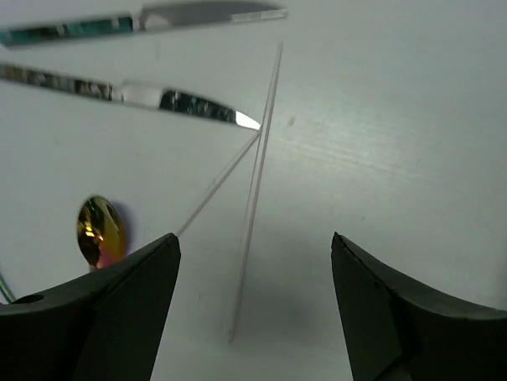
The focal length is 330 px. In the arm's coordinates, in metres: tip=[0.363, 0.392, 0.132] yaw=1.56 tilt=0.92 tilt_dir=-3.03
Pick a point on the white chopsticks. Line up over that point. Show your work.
White chopsticks: pixel (258, 168)
Where the gripper would land: (281, 231)
Offset right in the image: about -0.018 m
Offset up in the image: about 0.049 m
Image right, in the arm's axes = (cos(yaw), sin(yaw)) = (cos(1.56), sin(1.56)) = (0.011, 1.000)
Image up, in the arm's axes = (-sin(yaw), cos(yaw)) = (-1.000, 0.011)
Move = offset right * image right + offset up * image up = -0.018 * (0.011, 1.000) + 0.049 * (-1.000, 0.011) = (-0.049, -0.017) m
Target = tip + move = (0.363, 0.392) + (-0.049, -0.017) = (0.314, 0.375) m
Length of the move = sqrt((-0.049)^2 + (-0.017)^2) = 0.052 m
Lined up before moving (within 0.02 m)? 0.052 >= 0.02, so no
